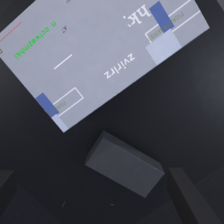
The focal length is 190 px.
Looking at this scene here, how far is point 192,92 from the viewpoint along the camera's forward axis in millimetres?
234

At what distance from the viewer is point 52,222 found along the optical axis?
28.6 cm

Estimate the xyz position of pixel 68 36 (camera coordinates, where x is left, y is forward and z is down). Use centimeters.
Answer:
(3.8, 16.1, -6.6)

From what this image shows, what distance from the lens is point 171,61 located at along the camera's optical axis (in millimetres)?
224

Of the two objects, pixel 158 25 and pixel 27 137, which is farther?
pixel 27 137

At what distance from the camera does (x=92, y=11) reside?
0.156m

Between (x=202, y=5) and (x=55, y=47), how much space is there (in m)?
0.168

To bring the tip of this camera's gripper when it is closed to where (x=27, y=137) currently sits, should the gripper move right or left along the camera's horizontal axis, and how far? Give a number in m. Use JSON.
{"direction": "left", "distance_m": 0.102}

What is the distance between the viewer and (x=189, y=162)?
260 millimetres

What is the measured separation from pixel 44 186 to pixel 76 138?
91mm

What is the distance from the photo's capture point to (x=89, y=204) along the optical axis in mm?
277

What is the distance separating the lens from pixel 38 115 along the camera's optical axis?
0.240 meters

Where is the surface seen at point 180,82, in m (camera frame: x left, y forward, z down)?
(-0.084, 0.230, -0.036)

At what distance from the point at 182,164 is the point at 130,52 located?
17.8 cm

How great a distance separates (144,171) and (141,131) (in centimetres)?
5.0

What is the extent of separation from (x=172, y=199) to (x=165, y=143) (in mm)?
152

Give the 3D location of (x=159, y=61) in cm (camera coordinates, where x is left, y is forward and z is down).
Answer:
(-4.2, 16.7, -4.6)

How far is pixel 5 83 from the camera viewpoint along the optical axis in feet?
0.748

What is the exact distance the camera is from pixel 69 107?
17.8cm

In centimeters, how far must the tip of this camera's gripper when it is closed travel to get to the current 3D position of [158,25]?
13.5
